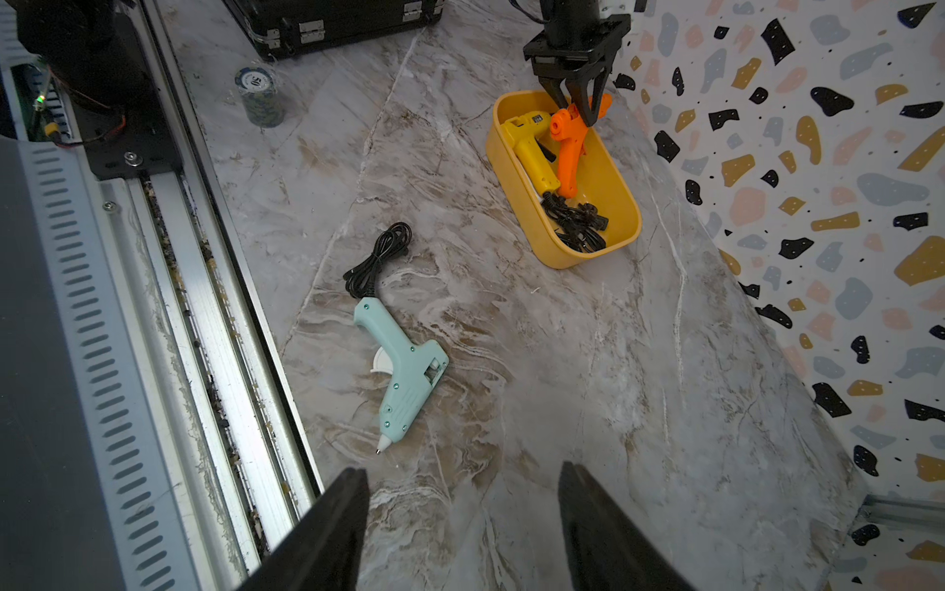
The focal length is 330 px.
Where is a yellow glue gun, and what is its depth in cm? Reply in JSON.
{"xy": [523, 128], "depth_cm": 45.6}
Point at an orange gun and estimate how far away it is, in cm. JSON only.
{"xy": [569, 130], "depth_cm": 41.4}
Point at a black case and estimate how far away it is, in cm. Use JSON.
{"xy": [287, 27], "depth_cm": 40.2}
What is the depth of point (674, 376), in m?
0.473
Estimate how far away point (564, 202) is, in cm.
46.4
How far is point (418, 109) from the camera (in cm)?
48.1
